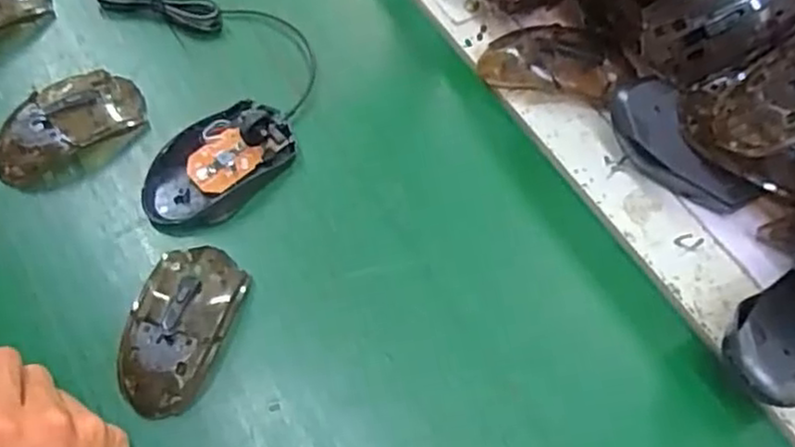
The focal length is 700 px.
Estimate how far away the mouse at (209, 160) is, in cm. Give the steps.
Opposite edges: (149, 222), (280, 113)
Real size ≈ 11.6 cm
Apparent size = √((280 − 149)² + (222 − 113)²) = 170 px
Distance from the camera = focal length × real size / apparent size = 700 × 11.6 / 170 = 47.8 cm
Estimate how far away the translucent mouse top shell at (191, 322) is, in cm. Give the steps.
Opposite edges: (214, 246), (138, 415)
Real size ≈ 11.3 cm
Apparent size = √((214 − 138)² + (415 − 246)²) = 185 px
Distance from the camera = focal length × real size / apparent size = 700 × 11.3 / 185 = 42.8 cm
